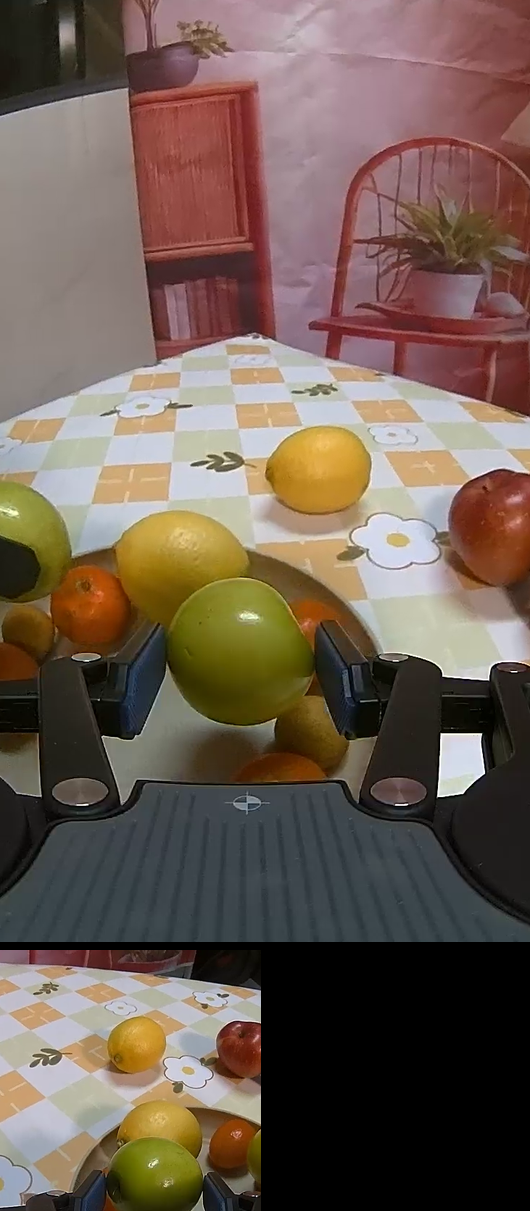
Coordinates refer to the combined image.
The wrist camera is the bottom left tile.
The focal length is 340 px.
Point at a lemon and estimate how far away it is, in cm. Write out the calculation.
Position in the image: (160, 1123)
Opposite edges: (123, 1119), (201, 1133)
Apparent size = √((201 - 123)² + (1133 - 1119)²) = 79 px
Physical size ≈ 5.7 cm
Depth = focal length · physical size / apparent size = 340 · 5.7 / 79 = 24.5 cm
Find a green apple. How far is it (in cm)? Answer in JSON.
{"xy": [155, 1182], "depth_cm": 13.8}
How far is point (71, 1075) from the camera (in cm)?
33.7
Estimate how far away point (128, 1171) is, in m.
0.142
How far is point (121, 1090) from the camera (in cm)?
33.1
